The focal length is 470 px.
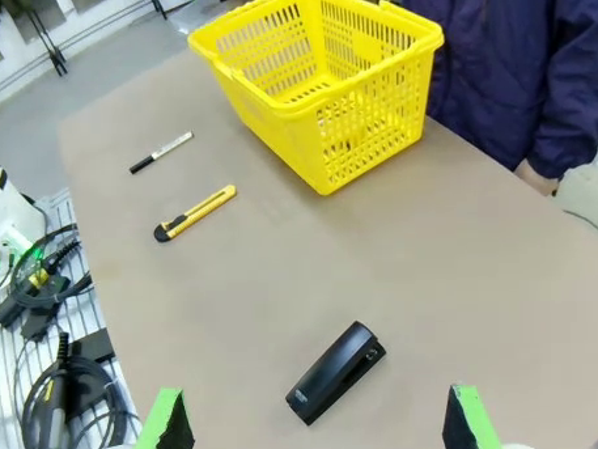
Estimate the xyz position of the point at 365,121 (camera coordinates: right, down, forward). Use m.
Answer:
(0.087, -0.137, 0.611)

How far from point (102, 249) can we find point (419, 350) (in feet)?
1.706

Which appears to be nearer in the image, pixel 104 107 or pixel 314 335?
pixel 314 335

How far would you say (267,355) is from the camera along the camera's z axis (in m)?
0.540

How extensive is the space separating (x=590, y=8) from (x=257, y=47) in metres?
0.554

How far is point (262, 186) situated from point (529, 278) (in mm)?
413

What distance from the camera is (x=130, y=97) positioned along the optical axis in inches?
41.66

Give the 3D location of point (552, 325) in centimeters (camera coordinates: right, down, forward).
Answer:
(28.7, 11.1, 47.4)

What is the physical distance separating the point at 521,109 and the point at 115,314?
0.727 meters

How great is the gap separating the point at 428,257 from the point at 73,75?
3810 mm

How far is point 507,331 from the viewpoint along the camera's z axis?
486 millimetres

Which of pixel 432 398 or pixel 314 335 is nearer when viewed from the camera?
pixel 432 398

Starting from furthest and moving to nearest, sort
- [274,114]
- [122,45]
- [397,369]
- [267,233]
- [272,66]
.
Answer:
[122,45] > [272,66] > [267,233] > [274,114] > [397,369]

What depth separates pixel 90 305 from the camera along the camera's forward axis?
85.2 cm

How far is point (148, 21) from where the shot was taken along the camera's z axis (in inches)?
152.07

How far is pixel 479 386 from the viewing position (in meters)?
0.455

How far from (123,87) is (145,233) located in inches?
21.95

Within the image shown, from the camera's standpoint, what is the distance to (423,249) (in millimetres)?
586

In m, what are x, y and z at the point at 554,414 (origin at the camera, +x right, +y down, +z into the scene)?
(0.263, 0.193, 0.412)

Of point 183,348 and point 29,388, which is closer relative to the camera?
point 183,348

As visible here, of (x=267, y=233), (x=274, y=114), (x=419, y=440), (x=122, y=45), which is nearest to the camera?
(x=419, y=440)

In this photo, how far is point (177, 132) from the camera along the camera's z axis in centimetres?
89.5

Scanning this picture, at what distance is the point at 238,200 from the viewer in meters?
0.723
